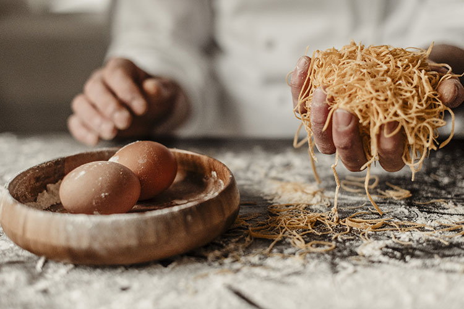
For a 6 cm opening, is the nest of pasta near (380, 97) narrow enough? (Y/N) N
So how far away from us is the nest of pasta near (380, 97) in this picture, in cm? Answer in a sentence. Along the camera's viewing axis, the nest of pasta near (380, 97) is 47.3 cm out.
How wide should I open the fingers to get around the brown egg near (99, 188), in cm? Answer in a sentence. From the image, the width of the brown egg near (99, 188) is estimated at 3.8 cm.
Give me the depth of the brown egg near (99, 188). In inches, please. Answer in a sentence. The camera sees the brown egg near (99, 188) at a depth of 18.2 in.
